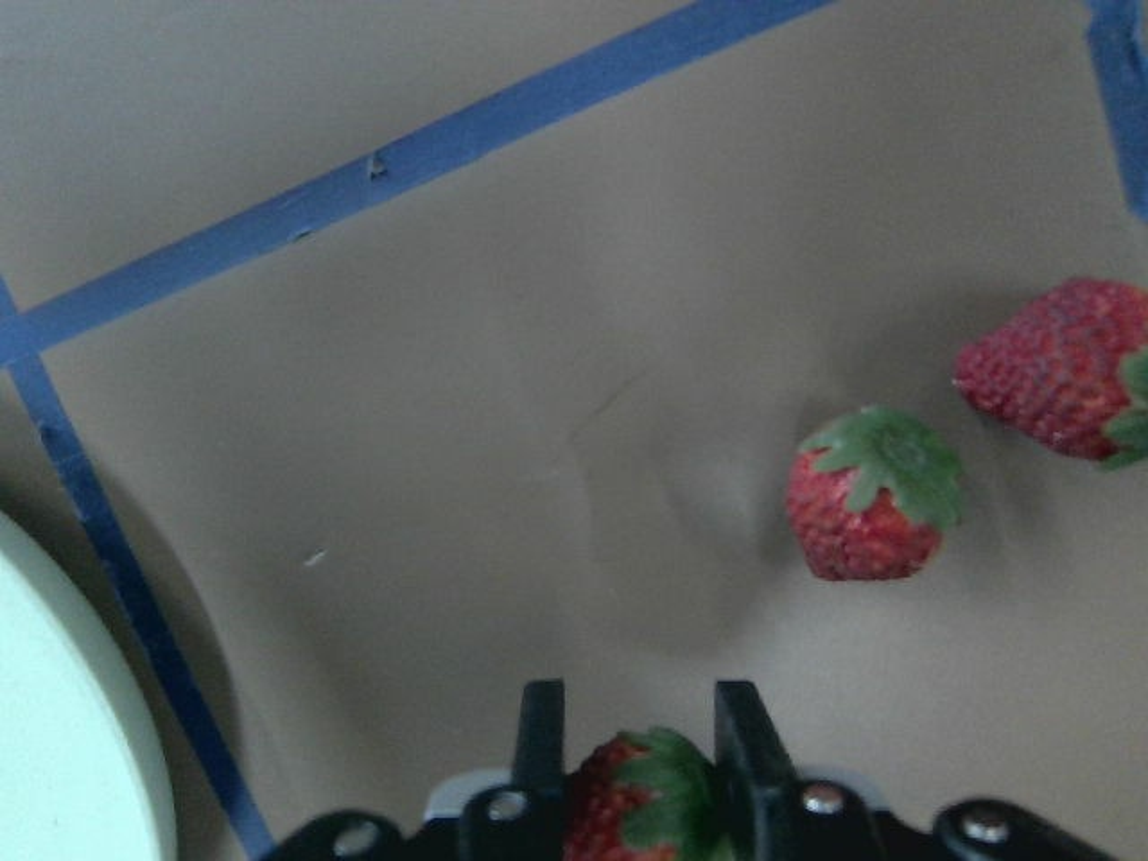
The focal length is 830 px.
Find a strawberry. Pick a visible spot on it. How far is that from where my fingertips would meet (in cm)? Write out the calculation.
Where the fingertips would meet: pixel (639, 733), depth ≈ 16.0 cm
Strawberry: pixel (1062, 372), depth ≈ 13.6 cm
Forward = object depth - fingertip depth = 13.6 - 16.0 = -2.4 cm
Right of the fingertips ≈ 6.8 cm
Down from the fingertips ≈ -6.8 cm
Total distance = √(forward² + right² + down²) = √((-2.4)² + 6.8² + (-6.8)²) = 9.9 cm
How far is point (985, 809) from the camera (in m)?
0.10
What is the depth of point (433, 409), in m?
0.18
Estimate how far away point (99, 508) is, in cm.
20.0
